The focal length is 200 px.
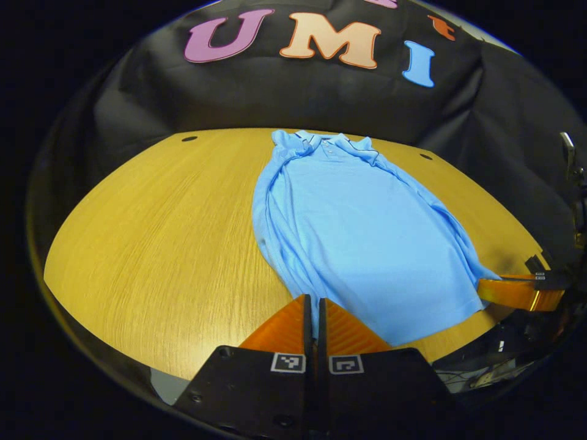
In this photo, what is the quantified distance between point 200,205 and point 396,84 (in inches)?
29.73

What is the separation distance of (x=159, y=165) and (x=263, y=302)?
1.331ft

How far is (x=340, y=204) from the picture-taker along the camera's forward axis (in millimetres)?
255

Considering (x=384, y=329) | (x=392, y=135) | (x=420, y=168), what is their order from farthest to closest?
(x=392, y=135) → (x=420, y=168) → (x=384, y=329)

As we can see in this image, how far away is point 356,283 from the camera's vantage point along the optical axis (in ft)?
0.519

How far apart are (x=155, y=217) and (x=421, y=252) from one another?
1.106 feet

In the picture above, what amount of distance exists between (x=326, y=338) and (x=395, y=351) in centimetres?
3.8

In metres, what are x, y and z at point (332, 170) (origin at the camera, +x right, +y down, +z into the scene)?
(0.070, -0.106, 0.347)

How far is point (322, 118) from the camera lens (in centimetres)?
60.2

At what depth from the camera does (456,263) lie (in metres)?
0.164

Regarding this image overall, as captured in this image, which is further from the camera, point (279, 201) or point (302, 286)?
point (279, 201)

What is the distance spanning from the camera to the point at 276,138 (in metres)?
0.481

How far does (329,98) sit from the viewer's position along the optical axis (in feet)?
1.761

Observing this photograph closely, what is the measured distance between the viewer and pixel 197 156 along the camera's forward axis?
38.2 cm

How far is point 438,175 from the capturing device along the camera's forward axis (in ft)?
1.394

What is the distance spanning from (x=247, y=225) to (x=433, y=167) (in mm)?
587

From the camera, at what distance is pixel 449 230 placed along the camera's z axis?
21.6 cm

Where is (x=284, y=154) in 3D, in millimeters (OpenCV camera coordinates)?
(-22, -148, 371)

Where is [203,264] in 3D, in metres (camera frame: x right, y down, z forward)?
(-0.086, 0.047, 0.168)

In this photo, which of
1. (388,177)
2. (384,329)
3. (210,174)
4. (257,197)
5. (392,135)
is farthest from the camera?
(392,135)

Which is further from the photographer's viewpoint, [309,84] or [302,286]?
[309,84]

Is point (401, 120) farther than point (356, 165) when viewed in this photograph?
Yes

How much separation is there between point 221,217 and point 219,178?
112mm
